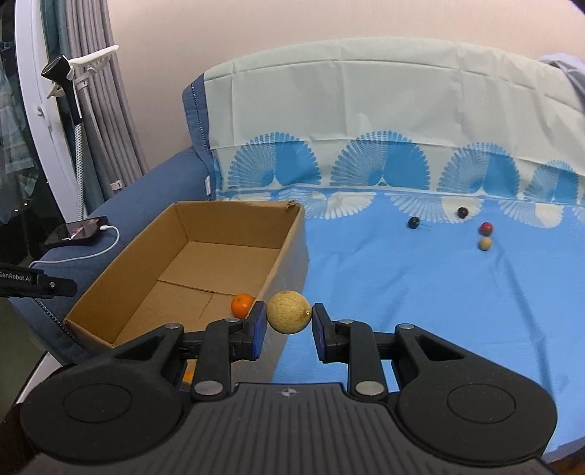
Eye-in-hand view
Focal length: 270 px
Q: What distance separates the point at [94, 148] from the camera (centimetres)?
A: 74.4
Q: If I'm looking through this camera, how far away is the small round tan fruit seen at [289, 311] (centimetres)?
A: 13.0
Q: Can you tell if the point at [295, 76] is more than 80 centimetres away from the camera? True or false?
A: false
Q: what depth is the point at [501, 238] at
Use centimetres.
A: 48.4
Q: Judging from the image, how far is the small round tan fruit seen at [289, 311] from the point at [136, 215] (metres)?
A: 0.519
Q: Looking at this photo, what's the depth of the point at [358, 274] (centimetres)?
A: 49.0
